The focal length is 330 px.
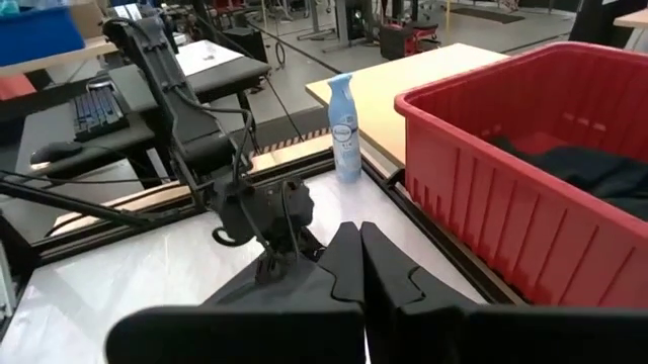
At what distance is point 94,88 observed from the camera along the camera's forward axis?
142.5 cm

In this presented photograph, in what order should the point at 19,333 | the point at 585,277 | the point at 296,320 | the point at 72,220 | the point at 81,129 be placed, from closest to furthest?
1. the point at 296,320
2. the point at 585,277
3. the point at 19,333
4. the point at 72,220
5. the point at 81,129

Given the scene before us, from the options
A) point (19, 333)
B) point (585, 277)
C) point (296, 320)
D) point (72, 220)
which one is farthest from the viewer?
point (72, 220)

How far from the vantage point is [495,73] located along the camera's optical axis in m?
0.61

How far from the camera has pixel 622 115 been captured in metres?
0.58

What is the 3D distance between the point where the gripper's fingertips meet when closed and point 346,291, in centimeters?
4.6

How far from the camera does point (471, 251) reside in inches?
20.96

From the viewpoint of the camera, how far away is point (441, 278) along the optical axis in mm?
519

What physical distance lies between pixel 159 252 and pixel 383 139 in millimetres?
547

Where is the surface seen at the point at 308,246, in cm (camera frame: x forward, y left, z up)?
(52.2, 2.6, -10.0)

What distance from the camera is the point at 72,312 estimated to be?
564mm

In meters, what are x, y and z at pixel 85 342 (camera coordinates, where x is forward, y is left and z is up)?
(0.513, 0.378, -0.252)

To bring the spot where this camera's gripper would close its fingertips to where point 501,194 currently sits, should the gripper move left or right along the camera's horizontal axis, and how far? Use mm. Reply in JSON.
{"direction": "right", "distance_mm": 215}

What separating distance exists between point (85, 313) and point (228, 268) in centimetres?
24.8

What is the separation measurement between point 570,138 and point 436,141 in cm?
39.4

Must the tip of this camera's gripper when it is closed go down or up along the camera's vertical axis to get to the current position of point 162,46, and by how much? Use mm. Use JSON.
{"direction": "up", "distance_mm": 206}

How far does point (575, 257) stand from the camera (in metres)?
0.35

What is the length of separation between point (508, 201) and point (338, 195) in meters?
0.38

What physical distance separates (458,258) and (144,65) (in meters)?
0.55

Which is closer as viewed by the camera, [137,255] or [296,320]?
[296,320]

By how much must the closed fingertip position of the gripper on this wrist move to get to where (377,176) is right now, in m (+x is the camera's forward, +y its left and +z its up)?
(0.627, -0.106, 0.034)

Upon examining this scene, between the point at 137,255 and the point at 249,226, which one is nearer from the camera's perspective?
the point at 249,226

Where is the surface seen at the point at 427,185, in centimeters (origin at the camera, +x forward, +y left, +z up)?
(56.5, -17.7, -0.4)

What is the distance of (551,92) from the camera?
26.46 inches

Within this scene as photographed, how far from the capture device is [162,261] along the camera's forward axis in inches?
25.08

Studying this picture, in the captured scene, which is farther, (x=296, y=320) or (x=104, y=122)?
(x=104, y=122)

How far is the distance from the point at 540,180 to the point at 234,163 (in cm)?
34.5
